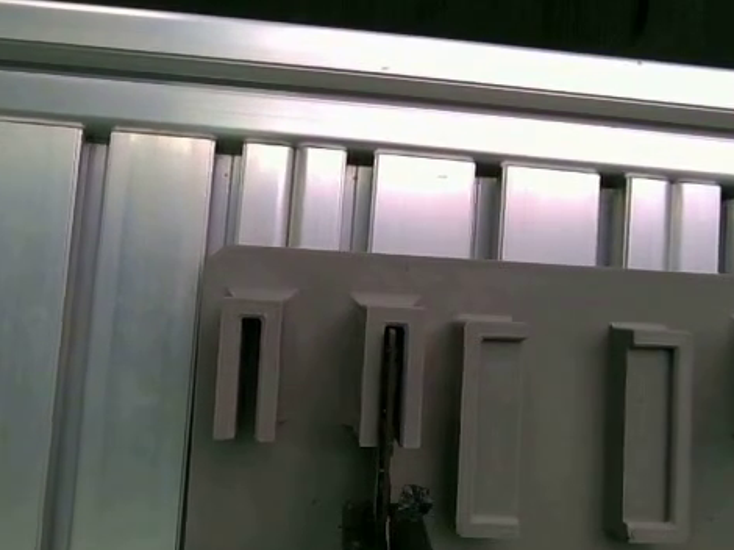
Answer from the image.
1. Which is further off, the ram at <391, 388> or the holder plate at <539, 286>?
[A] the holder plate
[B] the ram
A
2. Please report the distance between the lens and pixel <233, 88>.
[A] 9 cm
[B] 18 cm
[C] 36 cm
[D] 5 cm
B
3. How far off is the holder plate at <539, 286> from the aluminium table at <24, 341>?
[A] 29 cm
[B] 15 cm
B
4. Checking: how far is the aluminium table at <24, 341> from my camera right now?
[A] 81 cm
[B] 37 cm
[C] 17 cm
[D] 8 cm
C
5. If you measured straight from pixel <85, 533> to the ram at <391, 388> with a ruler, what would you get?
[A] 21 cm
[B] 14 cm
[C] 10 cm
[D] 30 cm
C
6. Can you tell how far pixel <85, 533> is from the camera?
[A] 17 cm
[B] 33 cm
A
